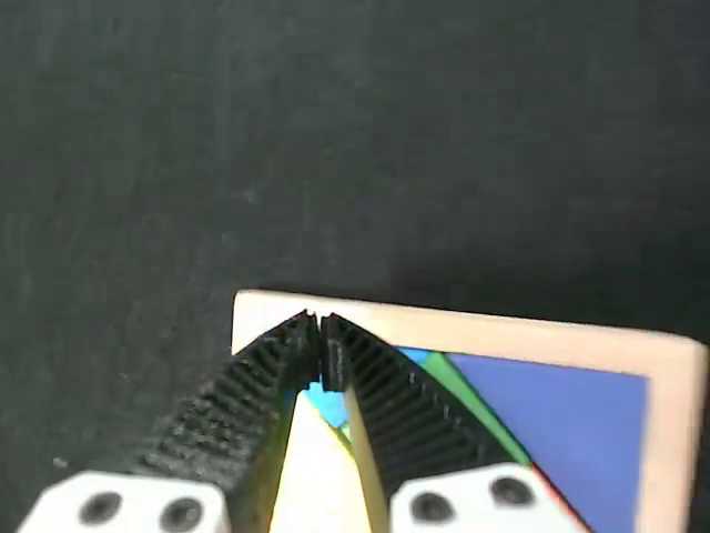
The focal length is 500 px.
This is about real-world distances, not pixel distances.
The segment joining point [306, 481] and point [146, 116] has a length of 0.127 metres.
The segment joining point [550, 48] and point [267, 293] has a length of 0.107 metres.
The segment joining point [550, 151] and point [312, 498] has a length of 0.123 metres.
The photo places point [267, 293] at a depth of 0.155 metres.
